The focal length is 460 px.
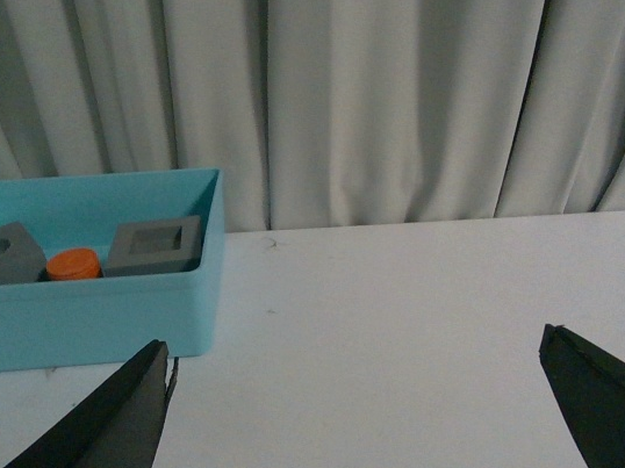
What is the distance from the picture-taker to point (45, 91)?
0.511m

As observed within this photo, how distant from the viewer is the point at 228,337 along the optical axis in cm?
46.3

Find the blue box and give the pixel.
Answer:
[78,315]

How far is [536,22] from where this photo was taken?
0.515m

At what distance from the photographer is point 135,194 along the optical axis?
1.908 feet

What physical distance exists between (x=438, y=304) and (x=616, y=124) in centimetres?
35.8

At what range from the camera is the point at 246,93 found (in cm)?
54.2

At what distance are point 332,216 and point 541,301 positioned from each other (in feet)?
0.905

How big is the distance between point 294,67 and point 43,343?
37.5cm

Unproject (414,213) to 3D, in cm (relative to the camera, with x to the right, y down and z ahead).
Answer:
(14.4, -2.9, 66.1)

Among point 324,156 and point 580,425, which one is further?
point 324,156

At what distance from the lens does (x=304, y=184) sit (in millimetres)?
606

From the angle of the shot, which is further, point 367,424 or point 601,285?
point 601,285

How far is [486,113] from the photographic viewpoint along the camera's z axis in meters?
0.576

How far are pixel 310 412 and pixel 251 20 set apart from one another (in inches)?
15.97

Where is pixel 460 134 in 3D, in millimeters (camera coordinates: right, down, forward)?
(185, -125, 585)

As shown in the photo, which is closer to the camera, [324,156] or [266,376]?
[266,376]

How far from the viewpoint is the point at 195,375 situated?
420 millimetres
